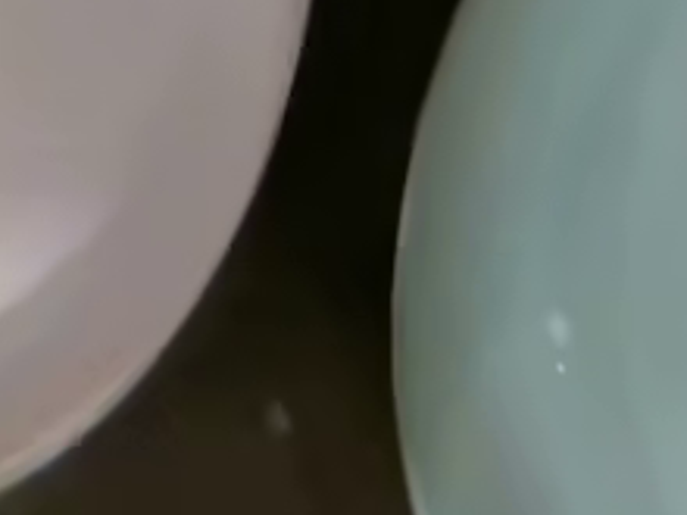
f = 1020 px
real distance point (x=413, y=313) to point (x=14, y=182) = 5.7 cm
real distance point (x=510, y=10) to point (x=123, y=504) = 9.5 cm
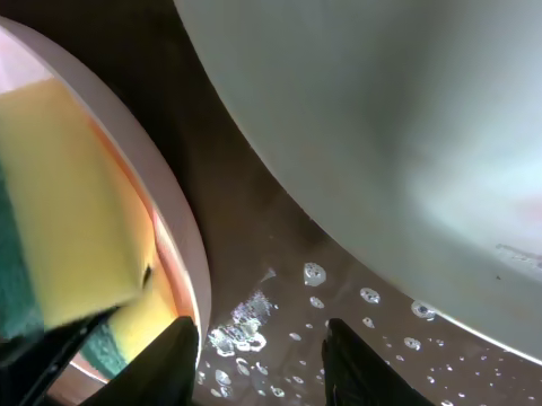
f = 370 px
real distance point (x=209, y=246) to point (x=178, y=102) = 5.4 cm
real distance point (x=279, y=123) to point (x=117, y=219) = 4.9 cm
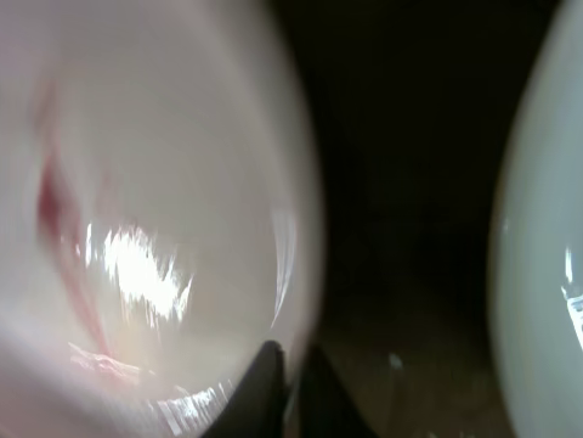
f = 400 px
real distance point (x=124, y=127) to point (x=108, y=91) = 1.0 cm
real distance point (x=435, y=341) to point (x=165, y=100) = 9.2 cm
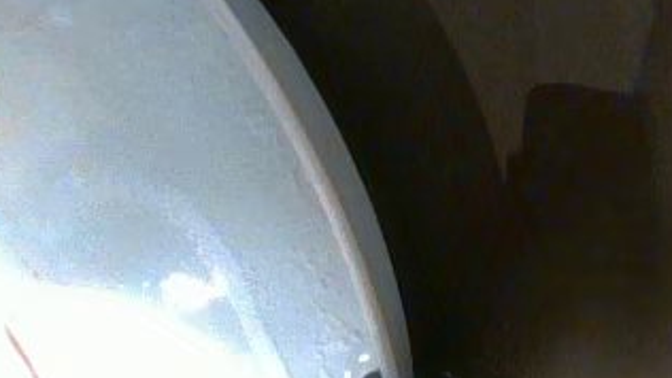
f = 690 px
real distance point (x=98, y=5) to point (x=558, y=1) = 6.4 cm
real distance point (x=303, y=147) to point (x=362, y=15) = 1.9 cm
